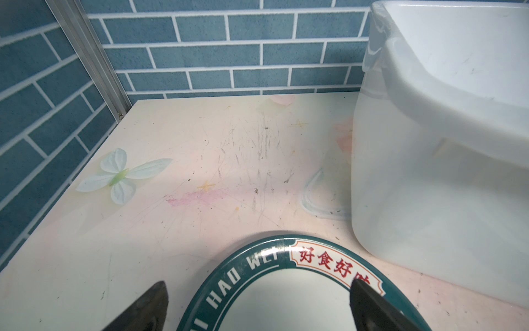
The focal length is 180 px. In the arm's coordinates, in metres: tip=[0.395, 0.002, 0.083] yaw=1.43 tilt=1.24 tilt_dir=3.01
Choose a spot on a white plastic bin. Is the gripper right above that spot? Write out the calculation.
White plastic bin: pixel (439, 162)
Spot straight below the gripper: (255, 319)
Error right in the image ≈ 0.087 m
Error up in the image ≈ 0.036 m
Image right, in the arm's axes = (cos(yaw), sin(yaw)) = (cos(1.43), sin(1.43)) = (0.140, 0.990)
Image up, in the arm's axes = (-sin(yaw), cos(yaw)) = (-0.990, 0.140)
Move = error right × image right + error up × image up = 0.087 × (0.140, 0.990) + 0.036 × (-0.990, 0.140) = (-0.023, 0.091) m
Target = tip + move = (0.395, 0.002) + (-0.023, 0.091) = (0.372, 0.093) m
Length of the move = √((-0.023)² + 0.091²) = 0.094 m
Lined up (within 0.02 m)? 0.094 ≥ 0.02, so no
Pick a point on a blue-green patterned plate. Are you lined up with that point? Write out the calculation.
Blue-green patterned plate: pixel (280, 285)
Spot straight below the gripper: (255, 319)
Error right in the image ≈ 0.021 m
Error up in the image ≈ 0.021 m
Image right, in the arm's axes = (cos(yaw), sin(yaw)) = (cos(1.43), sin(1.43)) = (0.140, 0.990)
Image up, in the arm's axes = (-sin(yaw), cos(yaw)) = (-0.990, 0.140)
Move = error right × image right + error up × image up = 0.021 × (0.140, 0.990) + 0.021 × (-0.990, 0.140) = (-0.018, 0.024) m
Target = tip + move = (0.395, 0.002) + (-0.018, 0.024) = (0.377, 0.026) m
Length of the move = √((-0.018)² + 0.024²) = 0.030 m
Lined up (within 0.02 m)? 0.030 ≥ 0.02, so no
